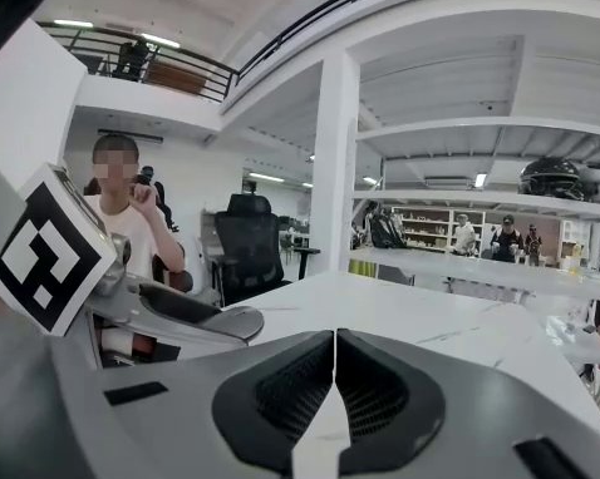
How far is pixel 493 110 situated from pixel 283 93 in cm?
258.4

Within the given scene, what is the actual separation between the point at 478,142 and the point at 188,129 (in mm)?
3830

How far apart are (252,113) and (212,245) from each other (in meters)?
3.03

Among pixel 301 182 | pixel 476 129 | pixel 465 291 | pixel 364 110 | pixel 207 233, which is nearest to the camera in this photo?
pixel 476 129

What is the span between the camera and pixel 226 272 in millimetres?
1021

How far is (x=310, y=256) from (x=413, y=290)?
36.07 inches

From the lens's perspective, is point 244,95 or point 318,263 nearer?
point 318,263

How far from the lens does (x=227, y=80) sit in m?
2.82

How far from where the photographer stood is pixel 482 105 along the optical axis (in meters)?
1.34

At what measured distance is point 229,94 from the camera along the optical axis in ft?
7.88

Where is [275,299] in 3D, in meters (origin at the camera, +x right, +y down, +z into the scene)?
(-0.064, 0.149, 0.473)

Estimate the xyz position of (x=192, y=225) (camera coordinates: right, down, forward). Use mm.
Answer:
(-2338, -305, 3990)

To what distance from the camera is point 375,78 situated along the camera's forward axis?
5.127ft

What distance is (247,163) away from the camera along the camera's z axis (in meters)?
4.50

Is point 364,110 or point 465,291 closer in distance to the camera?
point 465,291

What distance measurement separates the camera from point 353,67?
1.17m

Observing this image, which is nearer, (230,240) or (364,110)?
(230,240)

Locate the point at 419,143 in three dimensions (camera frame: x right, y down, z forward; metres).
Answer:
(0.803, -0.675, 1.058)

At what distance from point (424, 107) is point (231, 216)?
259.7cm

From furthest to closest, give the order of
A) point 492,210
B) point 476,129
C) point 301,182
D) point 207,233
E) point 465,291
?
point 301,182
point 207,233
point 465,291
point 492,210
point 476,129

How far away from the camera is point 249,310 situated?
19.3 centimetres

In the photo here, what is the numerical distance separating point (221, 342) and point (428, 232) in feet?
16.54

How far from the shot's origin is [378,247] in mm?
1487
